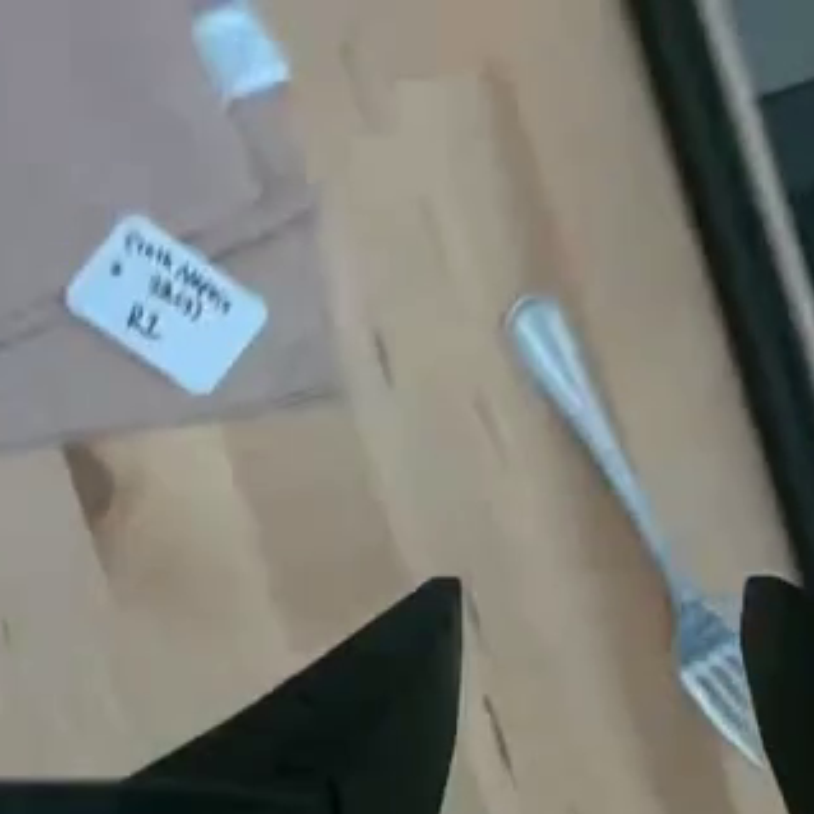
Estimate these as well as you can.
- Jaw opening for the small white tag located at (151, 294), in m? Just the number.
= 0.035
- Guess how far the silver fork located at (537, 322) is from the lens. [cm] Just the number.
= 28.9
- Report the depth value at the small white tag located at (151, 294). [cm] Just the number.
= 25.3
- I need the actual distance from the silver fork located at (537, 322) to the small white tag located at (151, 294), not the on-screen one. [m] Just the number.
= 0.124
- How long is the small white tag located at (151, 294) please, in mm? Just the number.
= 51
